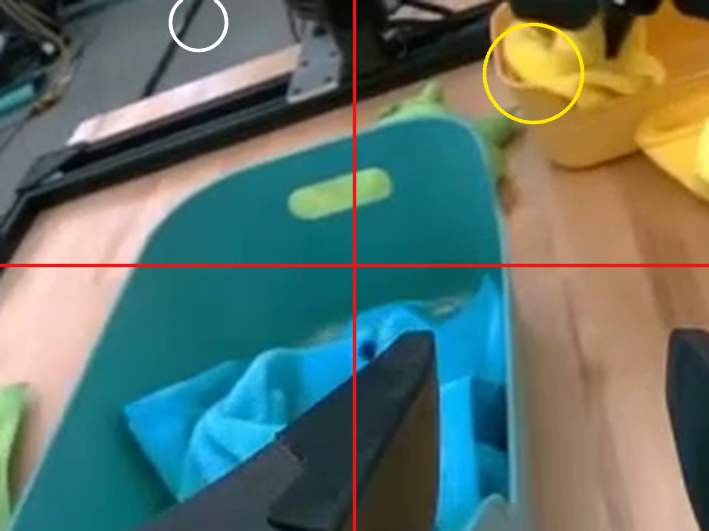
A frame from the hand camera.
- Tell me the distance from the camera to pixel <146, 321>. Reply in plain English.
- Pixel <146, 321> sits 43.8 cm from the camera.
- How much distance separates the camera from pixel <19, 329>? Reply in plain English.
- The camera sees pixel <19, 329> at a depth of 69.9 cm.
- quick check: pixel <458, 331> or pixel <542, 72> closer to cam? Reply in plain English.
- In this photo, of pixel <458, 331> and pixel <542, 72>, the one closer to the camera is pixel <458, 331>.
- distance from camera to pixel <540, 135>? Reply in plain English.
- Measured from the camera, pixel <540, 135> is 53.7 cm away.
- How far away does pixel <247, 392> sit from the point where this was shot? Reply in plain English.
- The photo places pixel <247, 392> at a depth of 37.8 cm.
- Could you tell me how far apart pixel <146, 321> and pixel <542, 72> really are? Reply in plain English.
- The Euclidean distance from pixel <146, 321> to pixel <542, 72> measures 27.1 cm.
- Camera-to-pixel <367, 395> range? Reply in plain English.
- Along the camera's viewing axis, pixel <367, 395> is 8.5 cm out.
